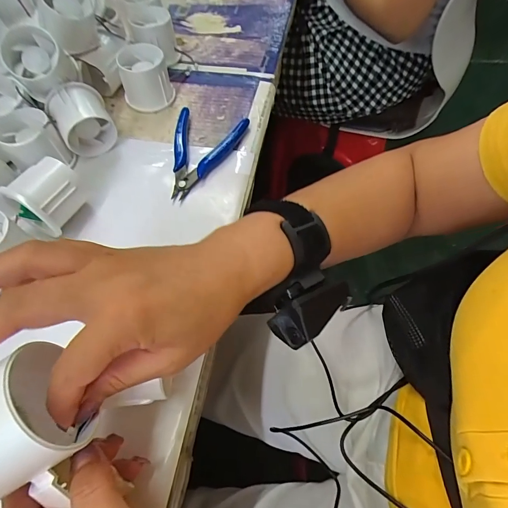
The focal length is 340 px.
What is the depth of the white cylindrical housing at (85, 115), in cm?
36.3
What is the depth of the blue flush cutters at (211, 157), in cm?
36.0
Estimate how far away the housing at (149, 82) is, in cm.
40.1
